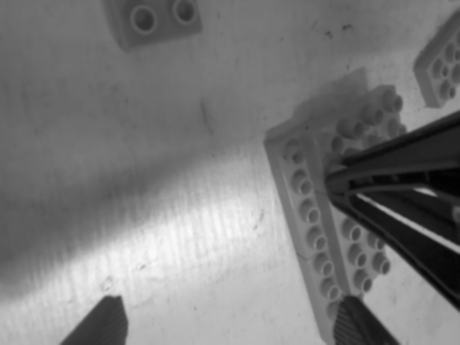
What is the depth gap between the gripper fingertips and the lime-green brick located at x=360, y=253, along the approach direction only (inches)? 2.6
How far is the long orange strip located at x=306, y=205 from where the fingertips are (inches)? 3.1
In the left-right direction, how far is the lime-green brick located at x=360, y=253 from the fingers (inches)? 2.9 to the right
